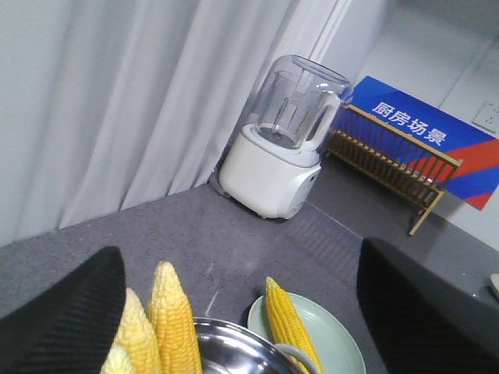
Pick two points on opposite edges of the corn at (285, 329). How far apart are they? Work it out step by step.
True size ≈ 4.8 cm
Edge pixels: (273, 336), (301, 322)
Size in the image = √((301 − 273)² + (336 − 322)²) = 31 px
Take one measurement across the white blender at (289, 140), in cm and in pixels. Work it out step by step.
True size ≈ 20.8 cm
Edge pixels: (247, 119), (321, 156)
Size in the image = √((321 − 247)² + (156 − 119)²) = 83 px
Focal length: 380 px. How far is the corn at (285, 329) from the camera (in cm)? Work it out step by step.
Distance from the camera = focal length × true size ÷ size in the image = 380 × 4.8 ÷ 31 = 58.8 cm
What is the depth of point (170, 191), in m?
0.860
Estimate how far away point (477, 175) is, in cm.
125.6
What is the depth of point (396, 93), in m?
1.459
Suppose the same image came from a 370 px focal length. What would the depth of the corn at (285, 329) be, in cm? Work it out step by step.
Distance from the camera = focal length × true size ÷ size in the image = 370 × 4.8 ÷ 31 = 57.3 cm
